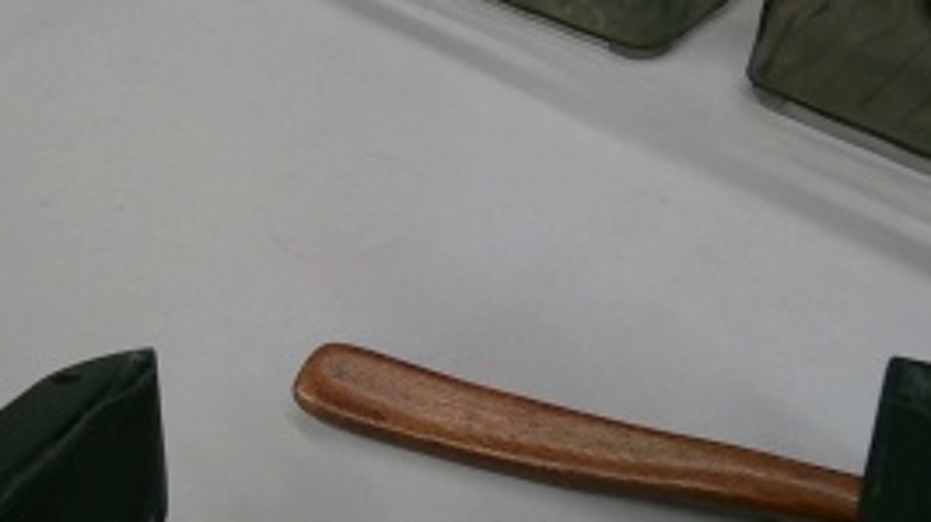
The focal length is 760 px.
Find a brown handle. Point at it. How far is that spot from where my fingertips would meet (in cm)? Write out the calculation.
Where the fingertips would meet: at (493, 366), depth ≈ 11.2 cm
Brown handle: at (533, 439), depth ≈ 13.4 cm
Forward = object depth − fingertip depth = 13.4 − 11.2 = 2.2 cm
Right of the fingertips ≈ 0.9 cm
Down from the fingertips ≈ 1.4 cm
Total distance = √(forward² + right² + down²) = √(2.2² + 0.9² + 1.4²) = 2.8 cm
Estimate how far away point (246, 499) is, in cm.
13.8
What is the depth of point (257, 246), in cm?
18.1
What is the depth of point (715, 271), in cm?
16.2
